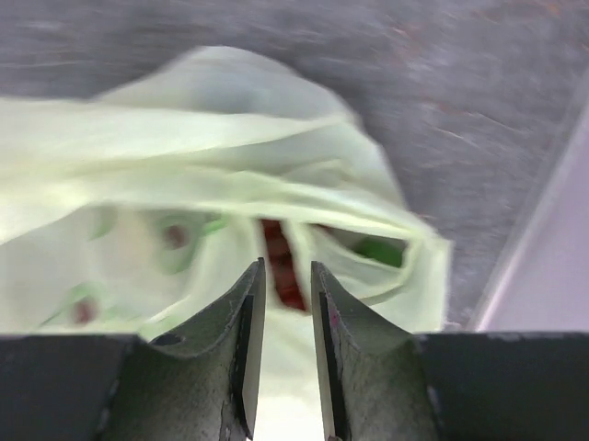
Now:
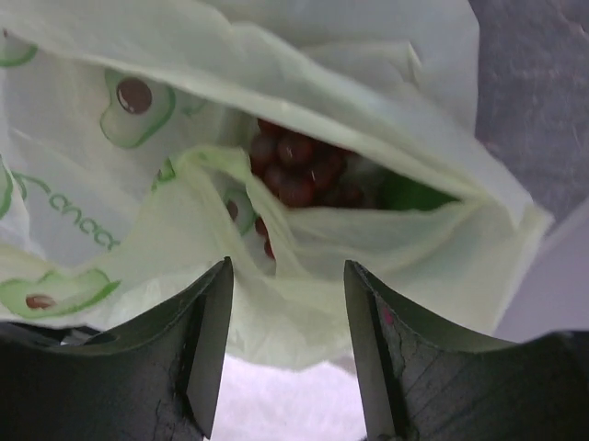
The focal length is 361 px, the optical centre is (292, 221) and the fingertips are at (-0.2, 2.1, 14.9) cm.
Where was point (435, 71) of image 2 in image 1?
[360, 171]
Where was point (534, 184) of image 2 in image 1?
[464, 235]
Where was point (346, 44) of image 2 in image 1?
[302, 168]
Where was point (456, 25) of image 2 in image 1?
[363, 145]
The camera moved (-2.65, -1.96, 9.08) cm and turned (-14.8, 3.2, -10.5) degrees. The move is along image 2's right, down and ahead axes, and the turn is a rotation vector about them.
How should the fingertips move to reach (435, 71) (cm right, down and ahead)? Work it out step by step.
In image 1: (360, 171)
Lens distortion: small
Without the rotation = (360, 171) rotated by (14.8, -3.2, 10.5) degrees = (361, 84)
Disparity in x = 361 - 435 = -74 px
Pixels from centre = 361 - 292 = 69 px
Depth = (focal length * move right - pixels from centre * move ahead) / disparity = (361 * (-2.65) - 69 * 9.08) / (-74) = (-956.65 - 626.52) / (-74) = -1583.17 / (-74) = 21.4 cm
Right of the camera: about 8.6 cm
Down from the camera: about -9.0 cm
Offset = (right, down, depth) - fingertips = (8.6, -9.0, 21.4) - (-0.2, 2.1, 14.9) = (8.8, -11.1, 6.5) cm
Would the fingertips close on that exact spot? no
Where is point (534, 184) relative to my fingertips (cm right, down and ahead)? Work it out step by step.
In image 1: (464, 235)
Lens distortion: small
Without the rotation = (464, 235) rotated by (14.8, -3.2, 10.5) degrees = (445, 171)
Disparity in x = 445 - 534 = -89 px
Pixels from centre = 445 - 292 = 153 px
Depth = (focal length * move right - pixels from centre * move ahead) / disparity = (361 * (-2.65) - 153 * 9.08) / (-89) = (-956.65 - 1389.24) / (-89) = -2345.89 / (-89) = 26.4 cm
Right of the camera: about 17.9 cm
Down from the camera: about -2.8 cm
Offset = (right, down, depth) - fingertips = (17.9, -2.8, 26.4) - (-0.2, 2.1, 14.9) = (18.1, -4.9, 11.5) cm
Would the fingertips close on that exact spot? no
